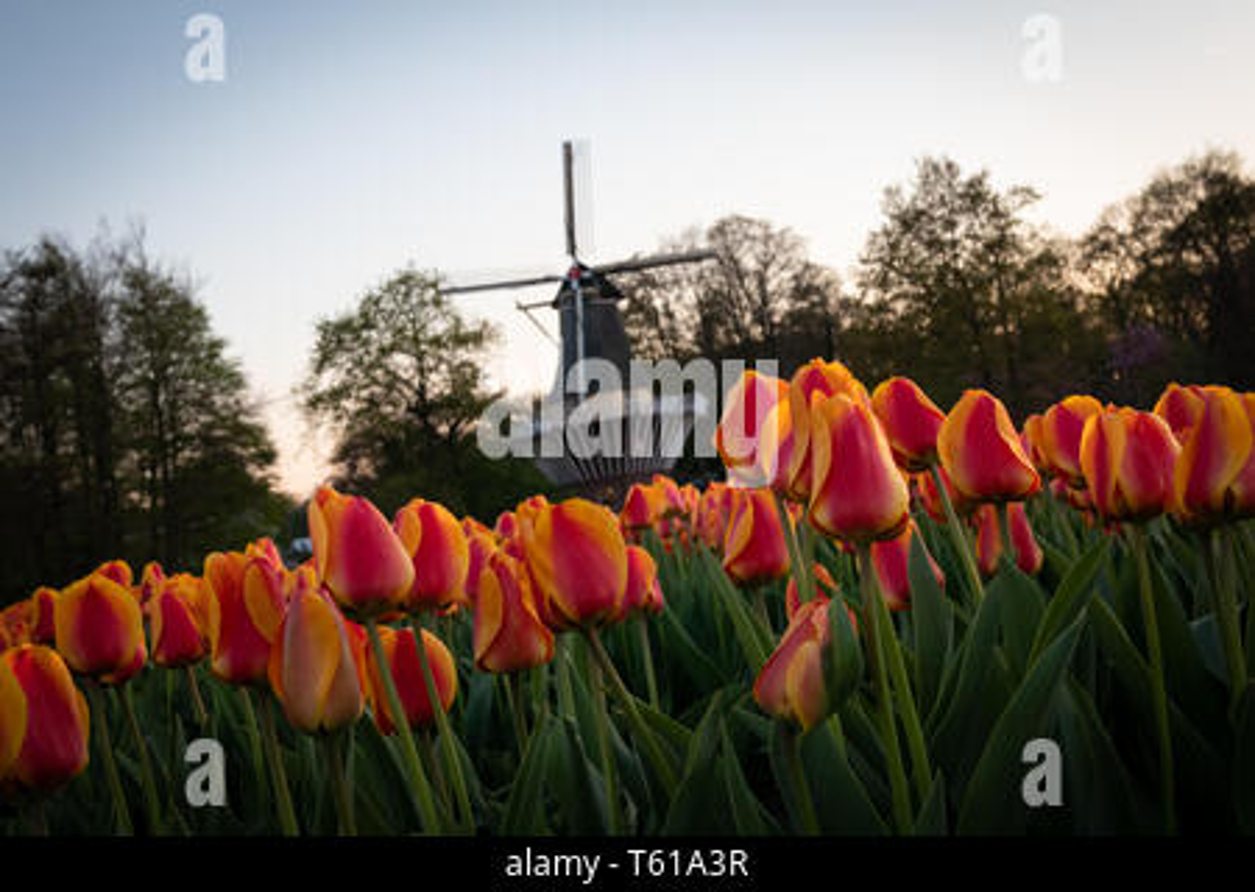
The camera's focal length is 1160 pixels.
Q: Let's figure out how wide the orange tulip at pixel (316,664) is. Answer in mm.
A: 41 millimetres
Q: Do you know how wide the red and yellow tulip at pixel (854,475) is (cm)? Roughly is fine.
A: 4 centimetres
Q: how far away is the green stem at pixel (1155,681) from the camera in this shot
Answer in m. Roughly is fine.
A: 0.56 metres
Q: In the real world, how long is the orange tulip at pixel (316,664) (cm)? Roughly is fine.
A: 7 centimetres
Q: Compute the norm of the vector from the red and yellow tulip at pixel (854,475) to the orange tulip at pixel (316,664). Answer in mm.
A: 262 millimetres
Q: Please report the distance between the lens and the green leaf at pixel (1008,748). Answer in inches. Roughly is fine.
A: 20 inches
